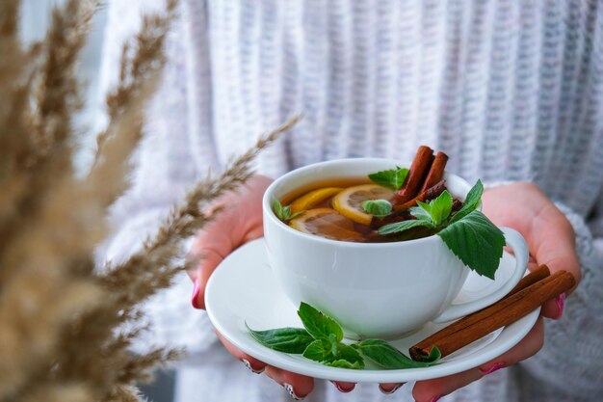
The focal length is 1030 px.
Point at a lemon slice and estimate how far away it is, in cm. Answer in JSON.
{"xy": [326, 225], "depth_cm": 48.9}
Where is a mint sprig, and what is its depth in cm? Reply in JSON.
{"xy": [332, 346], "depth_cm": 47.0}
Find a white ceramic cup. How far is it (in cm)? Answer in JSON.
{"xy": [373, 266], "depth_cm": 46.2}
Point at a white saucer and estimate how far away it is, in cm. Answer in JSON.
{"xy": [275, 310], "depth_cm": 52.5}
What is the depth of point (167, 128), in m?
0.736
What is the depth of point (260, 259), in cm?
56.0
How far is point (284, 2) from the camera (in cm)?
71.0
